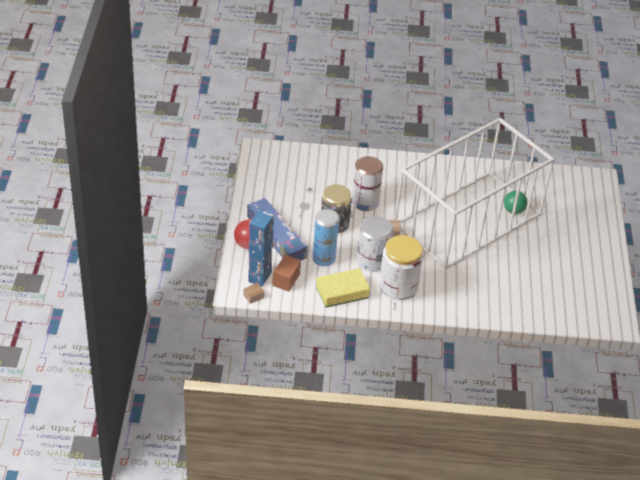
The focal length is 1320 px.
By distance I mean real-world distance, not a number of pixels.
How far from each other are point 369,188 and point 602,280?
1.853 ft

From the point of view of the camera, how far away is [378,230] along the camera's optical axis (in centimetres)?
287.5

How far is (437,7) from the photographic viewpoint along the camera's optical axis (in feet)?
15.933

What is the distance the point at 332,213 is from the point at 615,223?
27.68 inches

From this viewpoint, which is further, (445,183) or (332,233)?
(445,183)

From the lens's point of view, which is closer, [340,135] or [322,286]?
[322,286]

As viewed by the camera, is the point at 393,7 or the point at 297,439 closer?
the point at 297,439

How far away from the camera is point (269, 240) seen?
2821mm

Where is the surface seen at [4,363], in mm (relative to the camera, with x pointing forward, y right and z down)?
(3566, -855, 335)

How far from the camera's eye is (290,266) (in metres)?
2.874

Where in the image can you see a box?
[281,232]

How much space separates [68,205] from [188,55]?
834mm

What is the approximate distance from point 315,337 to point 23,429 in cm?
83.5

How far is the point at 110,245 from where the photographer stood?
3015 mm

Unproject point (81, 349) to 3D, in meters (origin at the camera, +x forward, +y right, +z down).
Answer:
(3.615, -0.655, 0.301)

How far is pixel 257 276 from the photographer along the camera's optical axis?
2.868 meters

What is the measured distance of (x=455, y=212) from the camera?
2832 millimetres

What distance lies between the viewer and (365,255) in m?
2.903

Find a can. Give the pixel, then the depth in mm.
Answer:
(367, 183), 3006 mm
